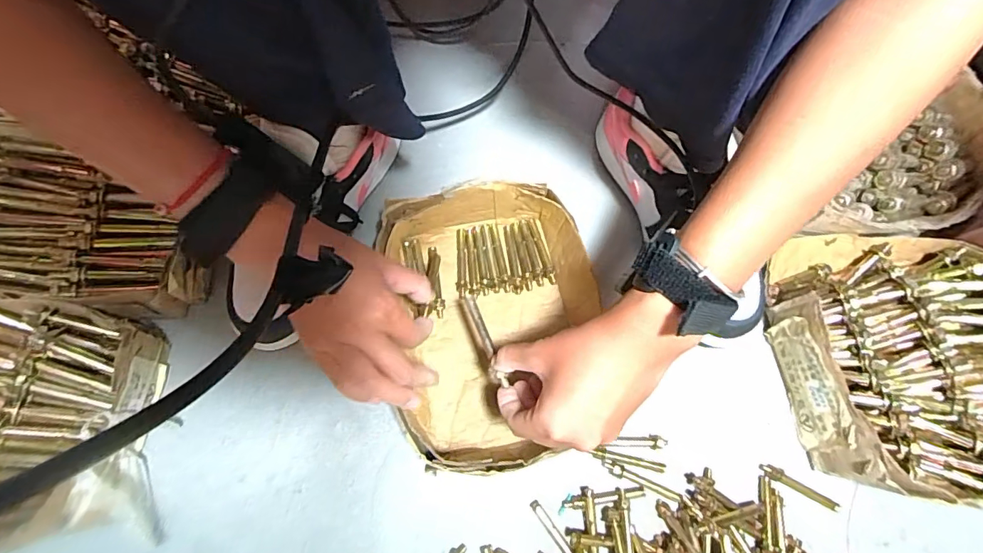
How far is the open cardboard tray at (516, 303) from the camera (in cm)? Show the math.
Endpoints: (487, 181), (489, 474)
Actual size ≈ 25.1 cm
Size in the image = √((489 − 487)² + (474 − 181)²) = 293 px
Focal length ≈ 480 px
Distance = focal length × actual size ÷ size in the image = 480 × 25.1 ÷ 293 = 41.1 cm
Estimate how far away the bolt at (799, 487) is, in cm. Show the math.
Endpoints: (759, 466), (840, 506)
Actual size ≈ 7.7 cm
Size in the image = √((840 − 759)² + (506 − 466)²) = 90 px
Distance = focal length × actual size ÷ size in the image = 480 × 7.7 ÷ 90 = 41.1 cm
